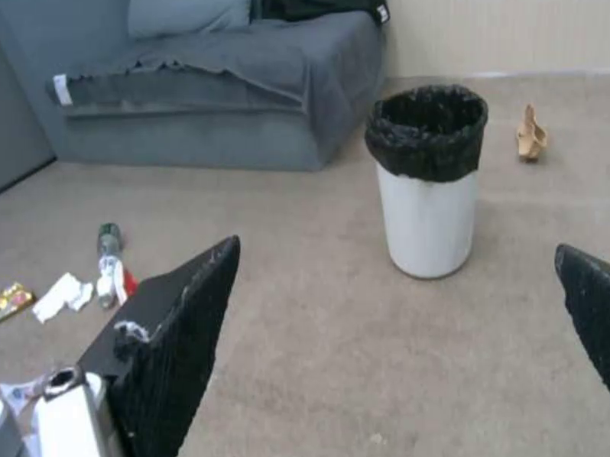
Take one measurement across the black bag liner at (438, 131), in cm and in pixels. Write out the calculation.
Physical size: about 22.1 cm
Edge pixels: (368, 118), (482, 140)
Size in pixels = sqrt((482 - 368)^2 + (140 - 118)^2) = 116 px
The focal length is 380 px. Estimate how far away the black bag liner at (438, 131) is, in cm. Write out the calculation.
Depth = focal length * physical size / size in pixels = 380 * 22.1 / 116 = 72.4 cm
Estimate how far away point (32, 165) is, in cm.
166.9
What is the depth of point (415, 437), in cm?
58.9
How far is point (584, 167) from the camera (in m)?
1.04
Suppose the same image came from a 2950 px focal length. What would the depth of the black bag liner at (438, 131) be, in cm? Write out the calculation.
Depth = focal length * physical size / size in pixels = 2950 * 22.1 / 116 = 562.0 cm
